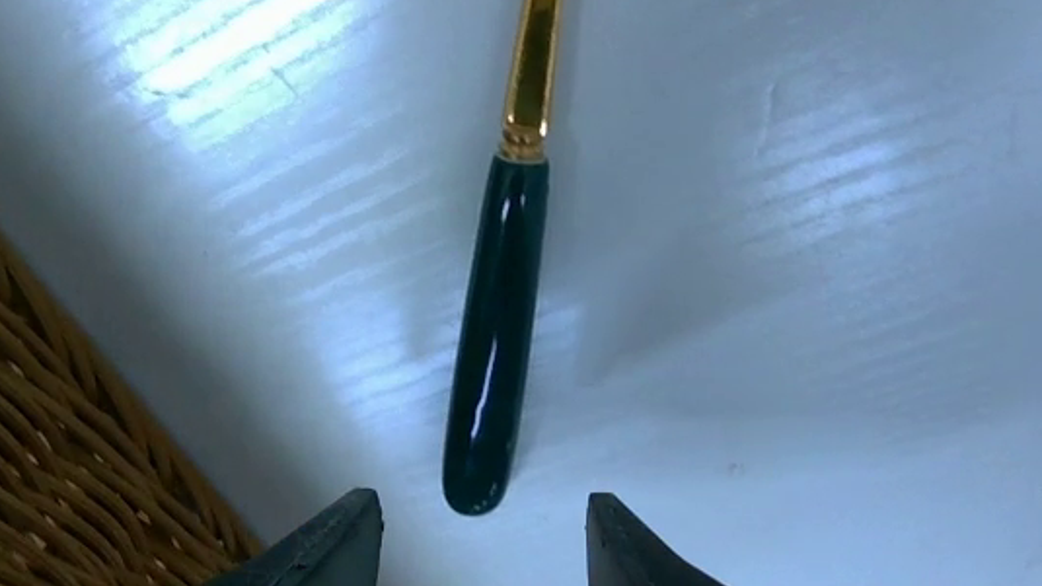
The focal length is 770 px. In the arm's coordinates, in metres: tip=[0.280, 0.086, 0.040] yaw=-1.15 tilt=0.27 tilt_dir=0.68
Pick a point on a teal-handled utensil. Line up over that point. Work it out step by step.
Teal-handled utensil: at (495, 341)
Where the gripper would land: (489, 446)
Offset right in the picture ≈ 0.001 m
Offset up in the picture ≈ 0.025 m
Picture right, in the arm's axes = (cos(yaw), sin(yaw)) = (cos(-1.15), sin(-1.15)) = (0.408, -0.913)
Picture up, in the arm's axes = (-sin(yaw), cos(yaw)) = (0.913, 0.408)
Move = offset right × picture right + offset up × picture up = 0.001 × (0.408, -0.913) + 0.025 × (0.913, 0.408) = (0.023, 0.009) m
Goal = tip + move = (0.280, 0.086) + (0.023, 0.009) = (0.303, 0.095) m
Distance to move = √(0.023² + 0.009²) = 0.025 m
Lined up before moving (within 0.02 m)? 0.025 ≥ 0.02, so no
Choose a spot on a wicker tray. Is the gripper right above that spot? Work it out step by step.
Wicker tray: at (39, 512)
Where the gripper would land: (489, 446)
Offset right in the picture ≈ -0.078 m
Offset up in the picture ≈ 0.007 m, after correcting for the viewing angle (in raw pixels, the point is below the landing spot)
Picture right, in the arm's axes = (cos(yaw), sin(yaw)) = (cos(-1.15), sin(-1.15)) = (0.408, -0.913)
Picture up, in the arm's axes = (-sin(yaw), cos(yaw)) = (0.913, 0.408)
Move = offset right × picture right + offset up × picture up = -0.078 × (0.408, -0.913) + 0.007 × (0.913, 0.408) = (-0.025, 0.074) m
Goal = tip + move = (0.280, 0.086) + (-0.025, 0.074) = (0.255, 0.160) m
Distance to move = √((-0.025)² + 0.074²) = 0.078 m
Lined up (within 0.02 m)? 0.078 ≥ 0.02, so no
